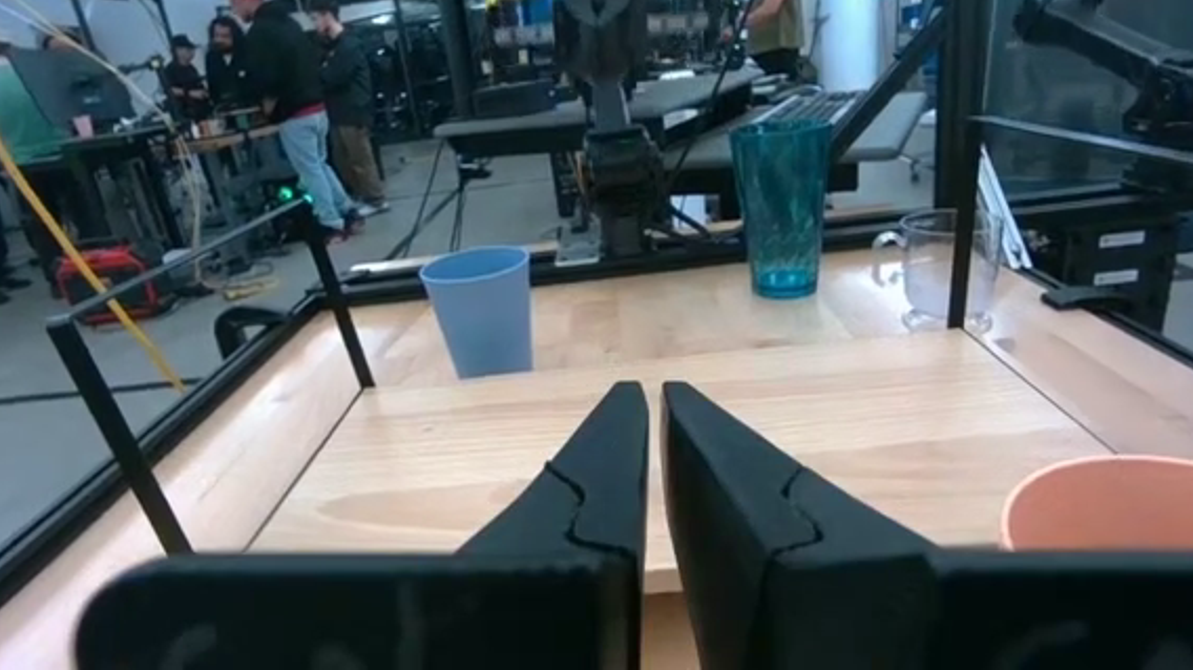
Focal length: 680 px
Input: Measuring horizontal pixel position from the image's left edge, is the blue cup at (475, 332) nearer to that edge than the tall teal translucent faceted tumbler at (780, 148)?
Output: yes
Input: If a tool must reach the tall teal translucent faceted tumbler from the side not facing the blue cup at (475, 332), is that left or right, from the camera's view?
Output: right
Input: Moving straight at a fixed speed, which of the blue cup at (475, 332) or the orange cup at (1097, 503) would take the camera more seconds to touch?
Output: the blue cup
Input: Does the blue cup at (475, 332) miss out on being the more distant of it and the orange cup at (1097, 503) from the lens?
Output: no
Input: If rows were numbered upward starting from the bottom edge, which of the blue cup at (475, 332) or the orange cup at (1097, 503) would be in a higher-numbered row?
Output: the blue cup
